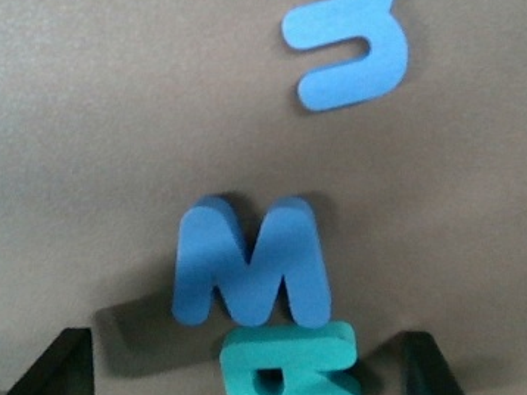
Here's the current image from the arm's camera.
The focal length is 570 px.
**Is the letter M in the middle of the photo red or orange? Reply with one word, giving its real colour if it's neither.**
Blue

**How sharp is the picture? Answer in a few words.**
Slightly soft and grainy

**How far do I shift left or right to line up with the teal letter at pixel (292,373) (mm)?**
13 millimetres right.

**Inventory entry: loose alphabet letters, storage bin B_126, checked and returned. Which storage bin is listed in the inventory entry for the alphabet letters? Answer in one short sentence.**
The listed storage bin is B_126.

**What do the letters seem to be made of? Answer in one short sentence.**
They seem to be made of foam.

